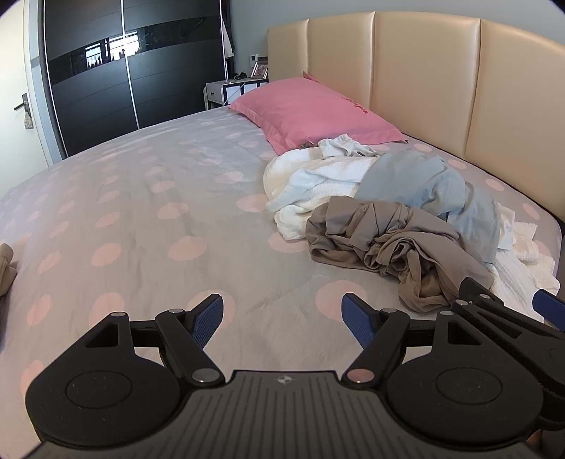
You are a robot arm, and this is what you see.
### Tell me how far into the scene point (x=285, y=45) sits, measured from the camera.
1354 mm

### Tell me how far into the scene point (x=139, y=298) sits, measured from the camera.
364 mm

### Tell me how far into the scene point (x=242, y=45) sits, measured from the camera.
2003 mm

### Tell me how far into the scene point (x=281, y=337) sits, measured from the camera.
315 mm

